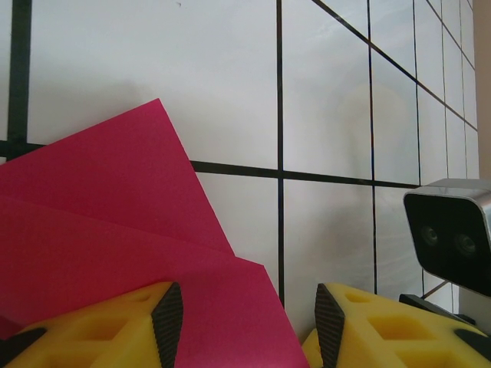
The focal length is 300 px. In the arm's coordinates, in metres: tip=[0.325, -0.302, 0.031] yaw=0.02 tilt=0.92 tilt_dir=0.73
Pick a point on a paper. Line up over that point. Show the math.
Paper: pixel (74, 252)
Spot straight below the gripper: (224, 289)
Offset right in the image: about -0.046 m
Offset up in the image: about 0.016 m
Image right, in the arm's axes = (cos(yaw), sin(yaw)) = (cos(0.02), sin(0.02)) = (1.000, 0.020)
Image up, in the arm's axes = (-sin(yaw), cos(yaw)) = (-0.020, 1.000)
Move = offset right * image right + offset up * image up = -0.046 * (1.000, 0.020) + 0.016 * (-0.020, 1.000) = (-0.046, 0.015) m
Goal = tip + move = (0.325, -0.302) + (-0.046, 0.015) = (0.279, -0.287) m
Length of the move = sqrt((-0.046)^2 + 0.015^2) = 0.048 m
Lined up to begin with (within 0.02 m)? 0.048 >= 0.02, so no
